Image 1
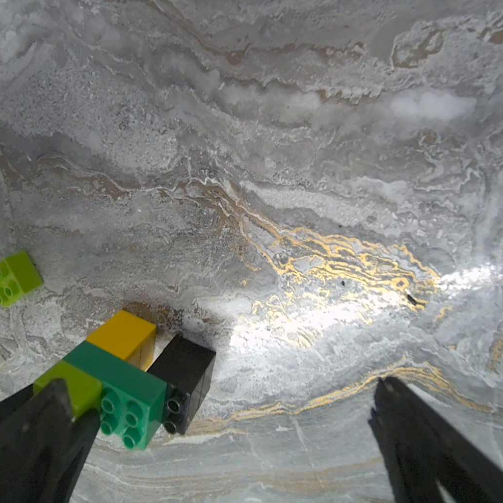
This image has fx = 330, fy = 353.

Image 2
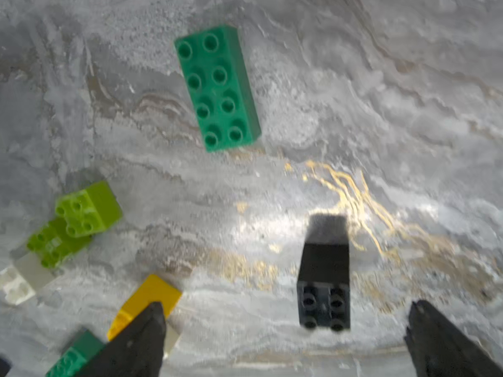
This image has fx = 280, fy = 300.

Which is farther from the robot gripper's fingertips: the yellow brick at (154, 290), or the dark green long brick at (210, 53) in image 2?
The yellow brick

